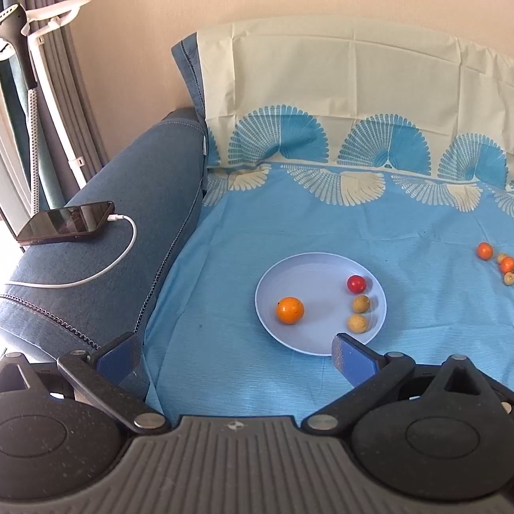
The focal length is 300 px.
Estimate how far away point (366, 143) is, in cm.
64.6
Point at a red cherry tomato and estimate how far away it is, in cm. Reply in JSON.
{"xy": [356, 284], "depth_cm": 41.1}
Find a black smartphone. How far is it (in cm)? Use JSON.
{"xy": [67, 223], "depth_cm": 35.4}
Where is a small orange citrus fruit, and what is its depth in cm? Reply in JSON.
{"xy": [290, 310], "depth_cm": 38.5}
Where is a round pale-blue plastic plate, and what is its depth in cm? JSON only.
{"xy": [274, 285], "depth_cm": 44.7}
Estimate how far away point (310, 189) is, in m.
0.625
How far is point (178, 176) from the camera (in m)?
0.552
